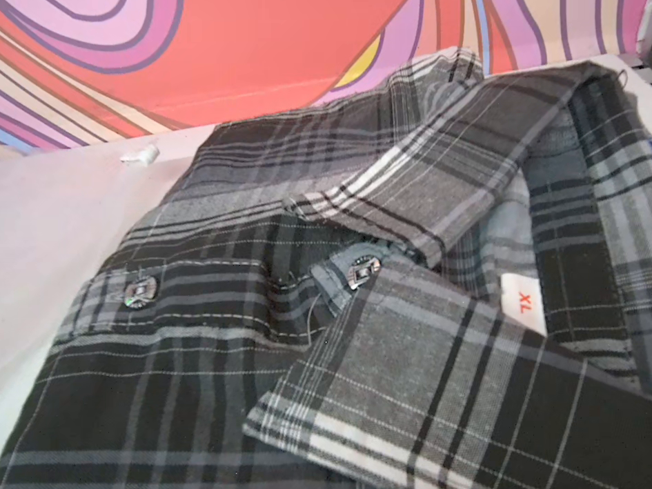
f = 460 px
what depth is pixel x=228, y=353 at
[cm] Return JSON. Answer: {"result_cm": 15.1}
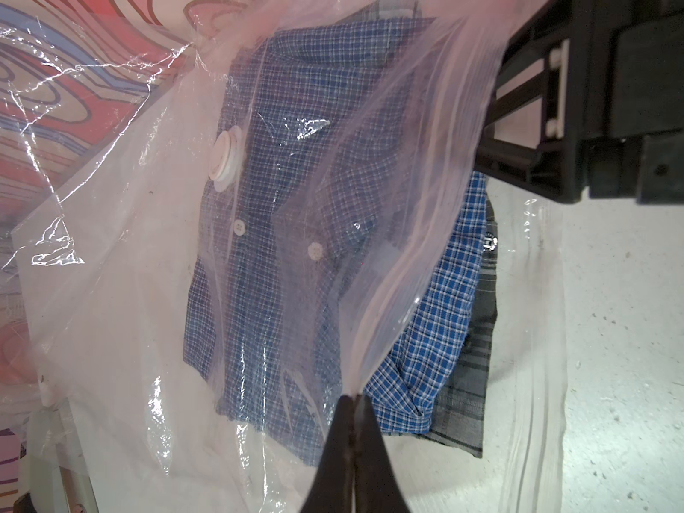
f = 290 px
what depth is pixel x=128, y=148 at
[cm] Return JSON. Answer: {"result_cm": 36.8}
